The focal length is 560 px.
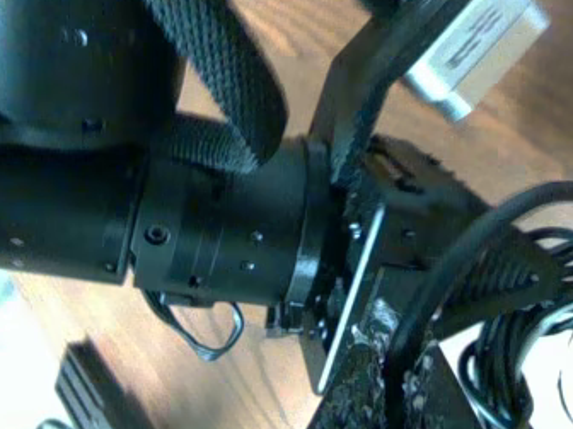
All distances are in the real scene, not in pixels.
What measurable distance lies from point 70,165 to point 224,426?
0.385 m

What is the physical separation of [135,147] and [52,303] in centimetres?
65.3

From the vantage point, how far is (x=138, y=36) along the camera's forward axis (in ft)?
0.385

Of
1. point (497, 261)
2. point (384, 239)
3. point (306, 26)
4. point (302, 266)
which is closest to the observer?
point (384, 239)

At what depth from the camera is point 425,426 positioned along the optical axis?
0.066m

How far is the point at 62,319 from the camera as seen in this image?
0.723 m

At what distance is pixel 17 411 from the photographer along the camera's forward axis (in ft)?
3.705

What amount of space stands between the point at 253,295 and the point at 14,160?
2.79 inches

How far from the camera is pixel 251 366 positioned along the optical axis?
0.465m

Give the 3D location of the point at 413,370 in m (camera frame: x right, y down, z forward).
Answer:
(0.018, 0.022, 0.078)

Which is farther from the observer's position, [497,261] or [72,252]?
[497,261]

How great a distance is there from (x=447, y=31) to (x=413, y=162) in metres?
0.050

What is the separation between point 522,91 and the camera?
0.303 meters

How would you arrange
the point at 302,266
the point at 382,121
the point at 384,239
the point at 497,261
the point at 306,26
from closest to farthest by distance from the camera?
1. the point at 384,239
2. the point at 302,266
3. the point at 497,261
4. the point at 382,121
5. the point at 306,26

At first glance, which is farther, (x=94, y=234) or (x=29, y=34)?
(x=94, y=234)

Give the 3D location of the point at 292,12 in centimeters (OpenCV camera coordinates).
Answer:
(0.6, -16.6, 45.6)

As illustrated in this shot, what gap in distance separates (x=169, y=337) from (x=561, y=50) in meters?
0.428

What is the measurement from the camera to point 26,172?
5.86 inches

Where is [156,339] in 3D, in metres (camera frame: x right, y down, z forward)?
(-0.123, 0.121, 0.571)

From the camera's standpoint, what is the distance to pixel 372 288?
148mm

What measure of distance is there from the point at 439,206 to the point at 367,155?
3.6 centimetres

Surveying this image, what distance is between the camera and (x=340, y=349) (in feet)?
0.517

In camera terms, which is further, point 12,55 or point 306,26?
point 306,26
